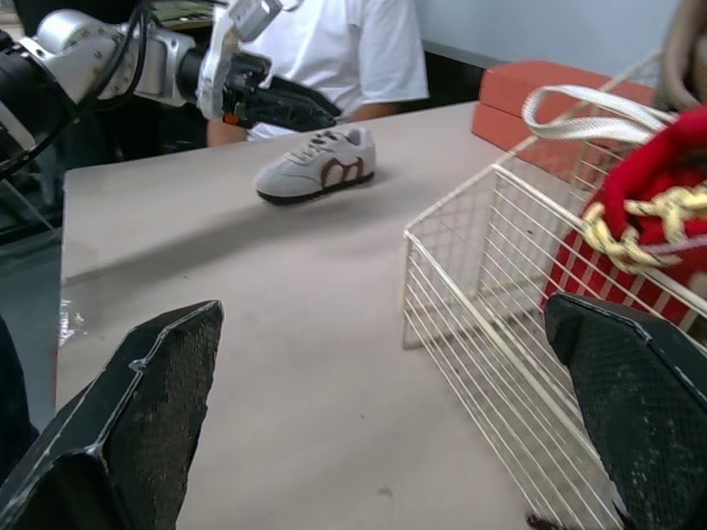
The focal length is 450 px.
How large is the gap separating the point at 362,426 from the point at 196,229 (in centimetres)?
28.7

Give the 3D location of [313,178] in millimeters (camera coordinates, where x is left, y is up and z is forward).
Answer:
(45, 96, 499)

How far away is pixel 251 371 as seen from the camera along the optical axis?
1.036ft

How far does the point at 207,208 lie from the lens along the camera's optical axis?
0.502 m

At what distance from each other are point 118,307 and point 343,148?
28.7cm

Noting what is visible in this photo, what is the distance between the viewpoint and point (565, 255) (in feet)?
0.795

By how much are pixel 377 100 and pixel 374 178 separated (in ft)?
1.292

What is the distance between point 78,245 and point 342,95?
0.620 meters

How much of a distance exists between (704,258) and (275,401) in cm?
24.4

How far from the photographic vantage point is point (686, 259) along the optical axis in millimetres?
173

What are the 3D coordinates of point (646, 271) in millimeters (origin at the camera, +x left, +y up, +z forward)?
(-125, -3, 189)

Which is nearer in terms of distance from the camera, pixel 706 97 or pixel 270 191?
pixel 706 97

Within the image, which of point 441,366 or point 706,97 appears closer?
point 706,97

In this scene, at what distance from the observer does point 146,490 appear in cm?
6.4

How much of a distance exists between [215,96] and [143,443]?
34.8 centimetres

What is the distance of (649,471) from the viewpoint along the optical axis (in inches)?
2.73

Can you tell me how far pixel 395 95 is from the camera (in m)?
0.880

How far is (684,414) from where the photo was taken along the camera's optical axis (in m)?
0.063

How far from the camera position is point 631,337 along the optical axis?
0.243ft

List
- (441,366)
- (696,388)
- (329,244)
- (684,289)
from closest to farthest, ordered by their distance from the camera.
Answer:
(696,388)
(684,289)
(441,366)
(329,244)

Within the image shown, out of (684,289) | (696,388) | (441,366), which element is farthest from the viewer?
(441,366)

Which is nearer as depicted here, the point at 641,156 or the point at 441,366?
the point at 641,156

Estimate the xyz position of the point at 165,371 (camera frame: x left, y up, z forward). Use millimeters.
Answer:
(31, -18, 73)
